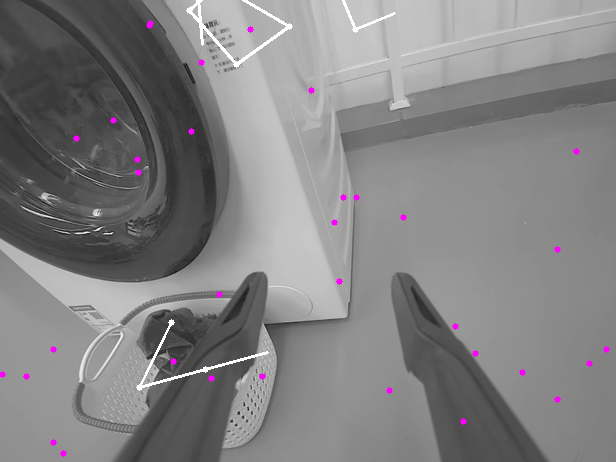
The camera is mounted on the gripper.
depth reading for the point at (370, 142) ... 1181 millimeters
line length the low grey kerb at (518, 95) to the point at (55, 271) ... 1330 millimeters
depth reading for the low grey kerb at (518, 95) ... 1023 millimeters
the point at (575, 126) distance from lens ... 919 millimeters
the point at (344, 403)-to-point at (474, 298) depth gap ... 85 millimeters
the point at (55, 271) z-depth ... 602 millimeters
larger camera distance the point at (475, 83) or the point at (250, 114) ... the point at (475, 83)
